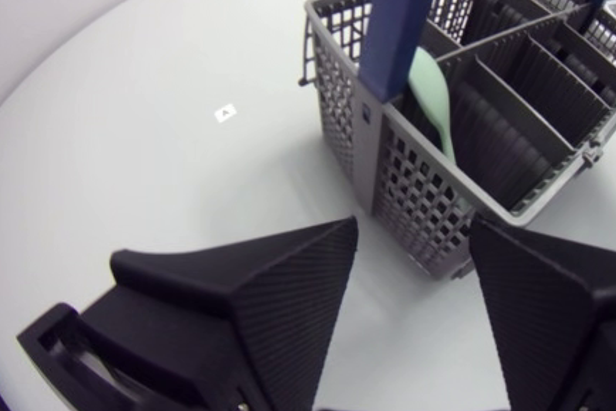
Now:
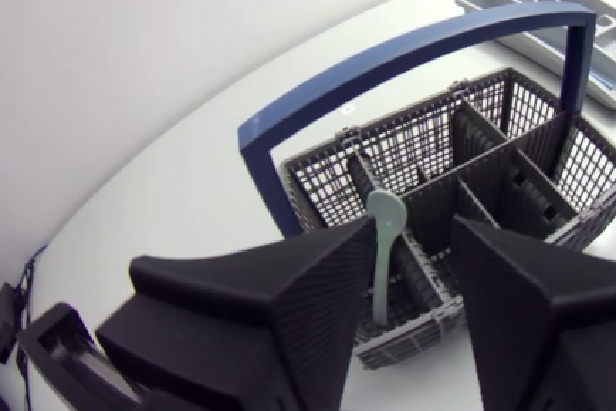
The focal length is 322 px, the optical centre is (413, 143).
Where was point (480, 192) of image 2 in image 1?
[506, 56]
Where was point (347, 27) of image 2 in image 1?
out of view
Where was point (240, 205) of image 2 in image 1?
[209, 61]
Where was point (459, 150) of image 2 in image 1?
[481, 19]
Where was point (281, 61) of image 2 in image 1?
out of view
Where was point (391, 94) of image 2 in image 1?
out of view
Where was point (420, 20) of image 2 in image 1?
out of view
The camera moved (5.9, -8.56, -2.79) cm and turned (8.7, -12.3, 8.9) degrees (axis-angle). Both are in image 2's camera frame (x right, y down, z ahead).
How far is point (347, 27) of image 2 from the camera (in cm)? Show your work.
Match in image 1: out of view, so can't triangulate
Depth ≈ 63.6 cm
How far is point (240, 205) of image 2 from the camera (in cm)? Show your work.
Match in image 1: (209, 61)
Lens distortion: too large to triangulate
Depth ≈ 34.7 cm
